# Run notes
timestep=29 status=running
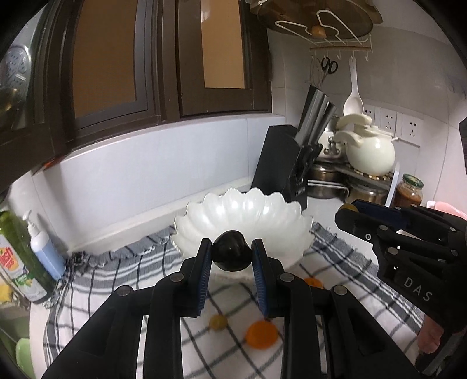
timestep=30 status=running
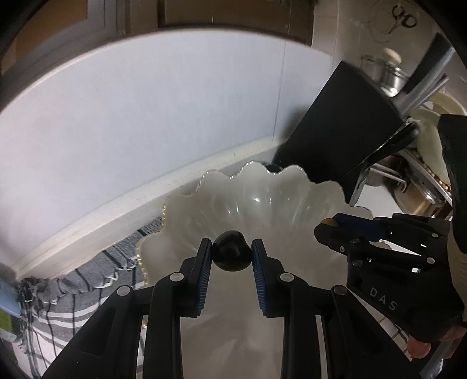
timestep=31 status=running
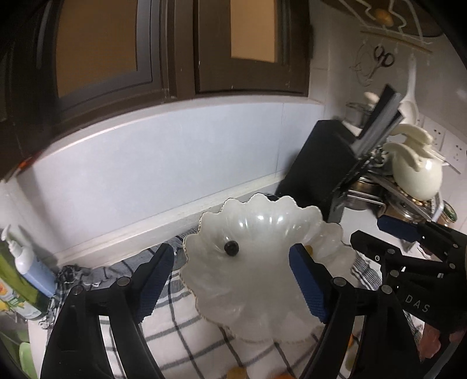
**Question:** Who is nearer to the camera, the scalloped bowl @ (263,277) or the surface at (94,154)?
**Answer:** surface at (94,154)

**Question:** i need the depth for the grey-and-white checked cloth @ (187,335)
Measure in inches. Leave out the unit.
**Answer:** 8.2

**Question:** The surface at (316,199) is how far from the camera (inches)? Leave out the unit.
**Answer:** 13.3

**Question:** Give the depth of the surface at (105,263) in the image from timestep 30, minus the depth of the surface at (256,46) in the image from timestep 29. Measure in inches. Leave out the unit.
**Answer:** -10.5

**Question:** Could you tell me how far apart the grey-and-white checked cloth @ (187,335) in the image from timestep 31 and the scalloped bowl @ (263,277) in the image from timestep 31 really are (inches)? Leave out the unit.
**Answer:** 6.4

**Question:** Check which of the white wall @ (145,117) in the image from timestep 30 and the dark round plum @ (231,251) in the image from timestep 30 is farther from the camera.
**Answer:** white wall

